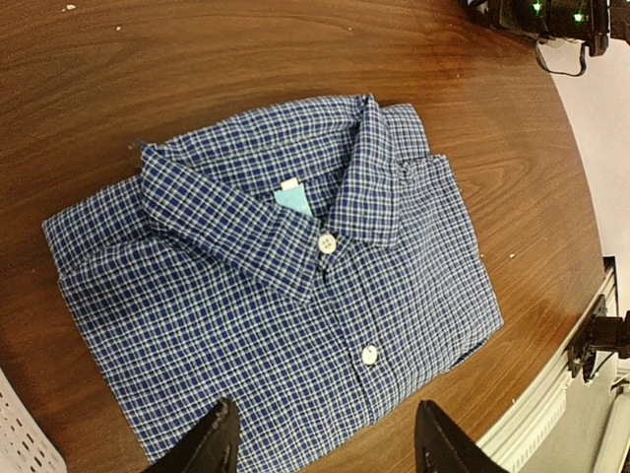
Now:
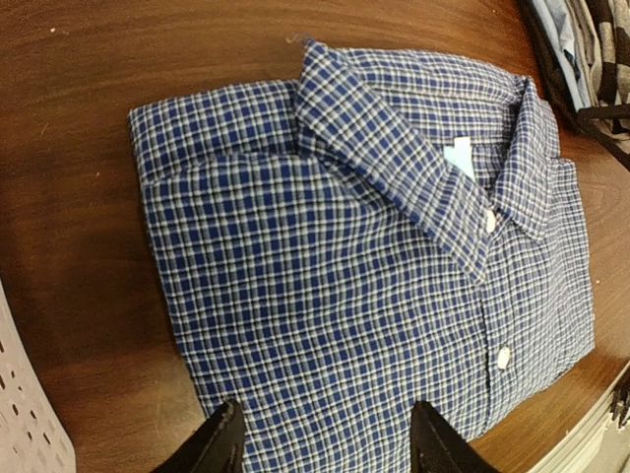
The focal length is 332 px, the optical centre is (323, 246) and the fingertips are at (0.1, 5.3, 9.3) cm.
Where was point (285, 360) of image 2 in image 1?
[182, 394]
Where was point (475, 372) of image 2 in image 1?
[342, 371]
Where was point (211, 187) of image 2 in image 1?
[94, 275]
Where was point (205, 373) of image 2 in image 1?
[130, 411]
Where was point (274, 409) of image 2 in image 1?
[182, 429]
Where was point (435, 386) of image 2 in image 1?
[302, 386]
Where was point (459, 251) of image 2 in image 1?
[277, 283]
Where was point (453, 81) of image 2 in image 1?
[274, 133]
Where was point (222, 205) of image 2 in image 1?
[105, 285]
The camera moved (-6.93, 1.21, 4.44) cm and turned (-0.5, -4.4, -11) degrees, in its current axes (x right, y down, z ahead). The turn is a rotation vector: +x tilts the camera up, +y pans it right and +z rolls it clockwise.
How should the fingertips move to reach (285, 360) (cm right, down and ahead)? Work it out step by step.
In image 1: (182, 394)
Lens distortion: too large to triangulate
Depth by eye ≈ 12.9 cm
Right of the camera ≈ -1.5 cm
Down from the camera ≈ 4.6 cm
Offset = (right, down, depth) − fingertips = (-1.5, 4.6, 12.9) − (0.1, 5.3, 9.3) = (-1.6, -0.7, 3.6) cm
Is that point where the fingertips would close? no
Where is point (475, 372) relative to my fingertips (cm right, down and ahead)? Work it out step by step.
In image 1: (342, 371)
Lens distortion: too large to triangulate
Depth by eye ≈ 15.5 cm
Right of the camera ≈ 8.1 cm
Down from the camera ≈ 6.7 cm
Offset = (right, down, depth) − fingertips = (8.1, 6.7, 15.5) − (0.1, 5.3, 9.3) = (8.0, 1.4, 6.2) cm
Is that point where the fingertips would close? no
